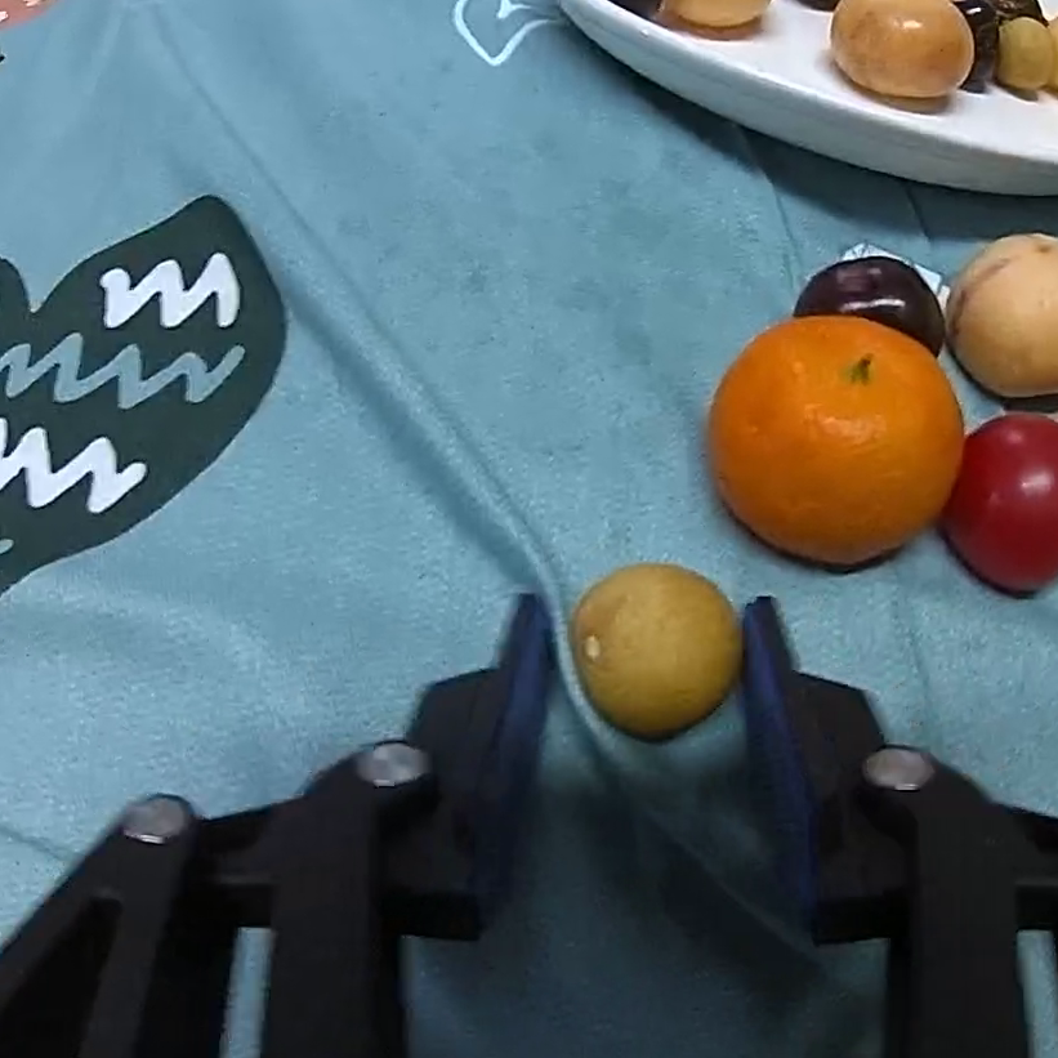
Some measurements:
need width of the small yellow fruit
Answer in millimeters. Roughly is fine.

26 mm

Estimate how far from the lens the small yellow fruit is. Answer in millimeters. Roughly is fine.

109 mm

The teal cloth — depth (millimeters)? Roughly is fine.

160 mm

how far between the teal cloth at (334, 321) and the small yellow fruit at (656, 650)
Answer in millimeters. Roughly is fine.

100 mm

